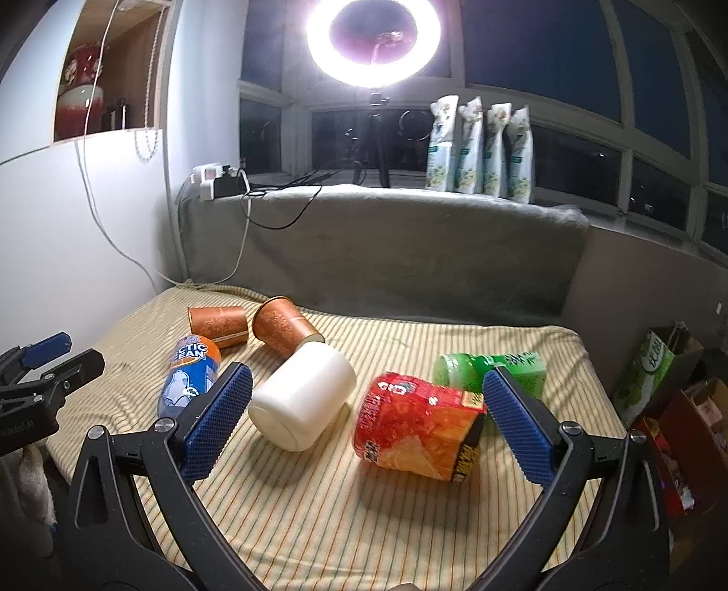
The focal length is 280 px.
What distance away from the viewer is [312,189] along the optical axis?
1.595 ft

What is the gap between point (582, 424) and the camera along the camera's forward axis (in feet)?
0.723

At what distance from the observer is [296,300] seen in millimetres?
540

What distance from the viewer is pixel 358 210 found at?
0.457m

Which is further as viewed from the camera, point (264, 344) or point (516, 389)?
point (264, 344)

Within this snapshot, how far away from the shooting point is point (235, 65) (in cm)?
61.8

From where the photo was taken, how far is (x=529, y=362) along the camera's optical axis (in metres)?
0.257

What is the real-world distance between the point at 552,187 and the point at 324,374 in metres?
1.290

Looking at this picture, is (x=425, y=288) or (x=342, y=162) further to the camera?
(x=342, y=162)

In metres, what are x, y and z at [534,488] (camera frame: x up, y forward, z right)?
(-0.184, 0.170, 0.155)

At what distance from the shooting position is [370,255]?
484 mm

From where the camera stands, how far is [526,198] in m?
0.519

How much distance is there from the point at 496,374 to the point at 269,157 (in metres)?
1.260

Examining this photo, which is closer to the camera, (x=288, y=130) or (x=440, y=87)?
(x=440, y=87)

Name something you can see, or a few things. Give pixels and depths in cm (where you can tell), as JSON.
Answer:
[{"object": "white cup", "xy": [303, 398], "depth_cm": 22.2}, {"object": "red-orange cup", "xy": [419, 425], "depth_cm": 18.2}, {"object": "blue Arctic Ocean cup", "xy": [189, 378], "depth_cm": 22.9}, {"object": "green cup", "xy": [485, 366]}]

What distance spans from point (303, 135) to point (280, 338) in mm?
1122

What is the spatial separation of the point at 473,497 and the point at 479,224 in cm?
38.3

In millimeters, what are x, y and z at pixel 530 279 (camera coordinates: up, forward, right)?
(14, 433, 290)
